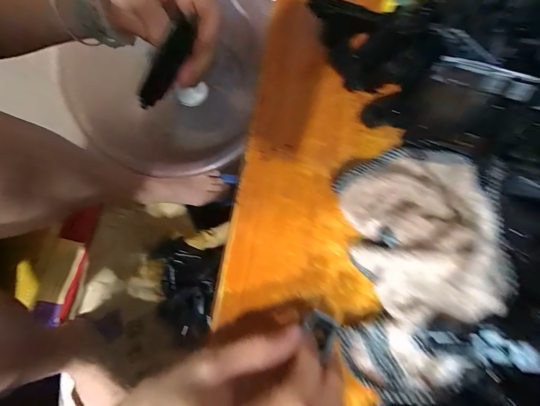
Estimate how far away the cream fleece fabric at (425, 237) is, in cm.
19.4
